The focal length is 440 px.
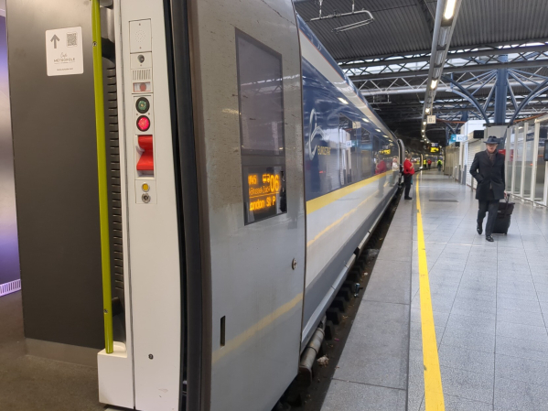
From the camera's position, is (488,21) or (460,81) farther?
(460,81)

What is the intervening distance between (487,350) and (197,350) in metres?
3.05

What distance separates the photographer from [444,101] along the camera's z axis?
31518 mm

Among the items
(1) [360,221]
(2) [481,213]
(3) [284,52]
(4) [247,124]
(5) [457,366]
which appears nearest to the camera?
(4) [247,124]

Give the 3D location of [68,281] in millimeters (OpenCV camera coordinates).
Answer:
(-1178, 435, 2493)

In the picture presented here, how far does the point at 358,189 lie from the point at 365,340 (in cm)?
282

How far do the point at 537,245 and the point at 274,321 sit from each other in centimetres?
747

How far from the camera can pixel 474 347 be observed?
383 centimetres

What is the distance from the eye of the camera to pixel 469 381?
327 cm

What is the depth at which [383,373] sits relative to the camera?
11.1 ft

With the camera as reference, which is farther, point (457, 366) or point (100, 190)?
point (457, 366)

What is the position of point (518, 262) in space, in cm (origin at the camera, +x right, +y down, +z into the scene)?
(384, 89, 684)

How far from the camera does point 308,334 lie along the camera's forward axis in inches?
131

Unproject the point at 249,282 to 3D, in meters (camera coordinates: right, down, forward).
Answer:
(-0.11, 0.35, 1.97)

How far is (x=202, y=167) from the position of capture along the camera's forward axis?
64.4 inches

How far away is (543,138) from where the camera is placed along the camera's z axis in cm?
1336

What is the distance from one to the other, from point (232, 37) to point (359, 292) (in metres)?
5.03

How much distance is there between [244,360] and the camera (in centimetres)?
199

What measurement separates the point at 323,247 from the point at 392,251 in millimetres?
3901

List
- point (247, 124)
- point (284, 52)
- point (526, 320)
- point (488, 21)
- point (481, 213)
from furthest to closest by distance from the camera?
1. point (488, 21)
2. point (481, 213)
3. point (526, 320)
4. point (284, 52)
5. point (247, 124)

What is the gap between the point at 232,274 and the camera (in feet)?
6.02

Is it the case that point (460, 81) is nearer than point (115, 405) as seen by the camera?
No

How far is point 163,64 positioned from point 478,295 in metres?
4.86
